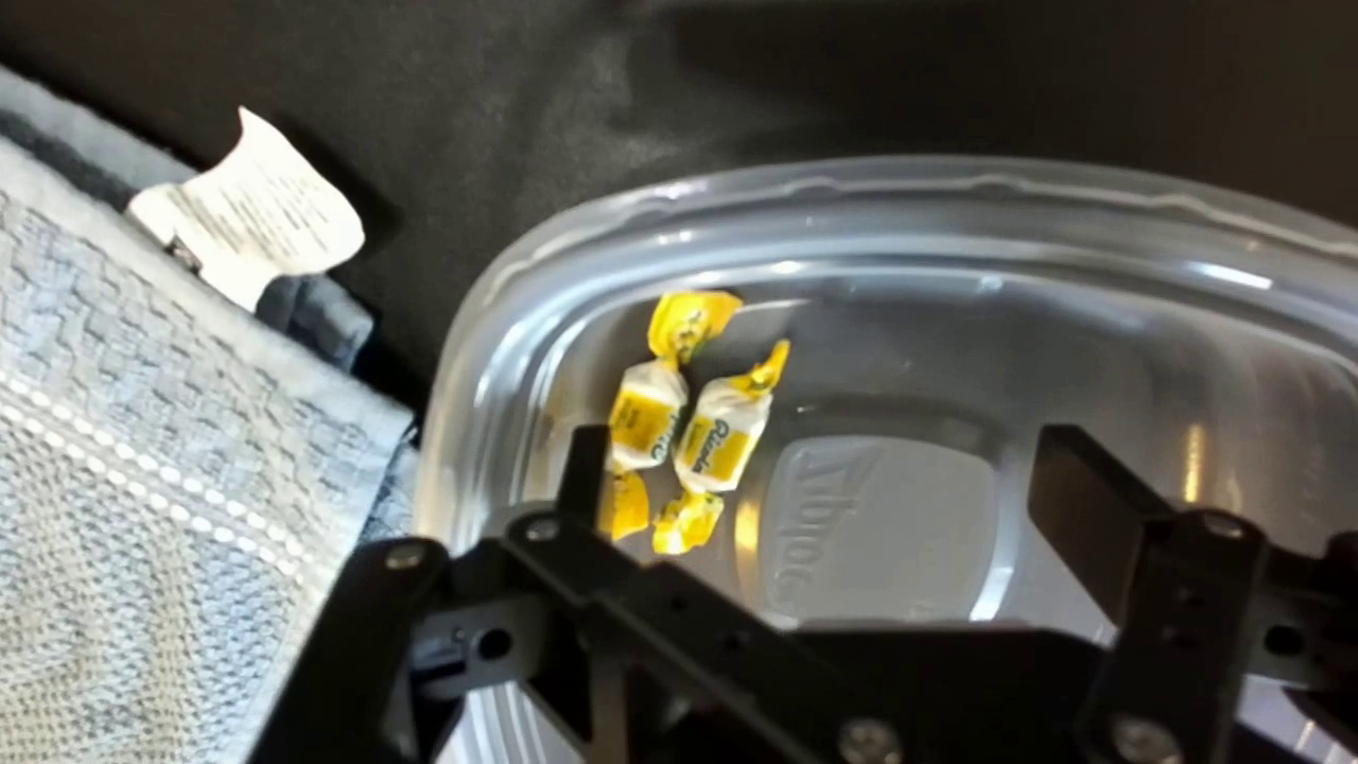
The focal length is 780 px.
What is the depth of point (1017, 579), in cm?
17.8
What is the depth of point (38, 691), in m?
0.217
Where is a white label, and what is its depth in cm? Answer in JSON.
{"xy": [266, 224], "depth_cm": 16.3}
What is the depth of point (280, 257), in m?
0.159
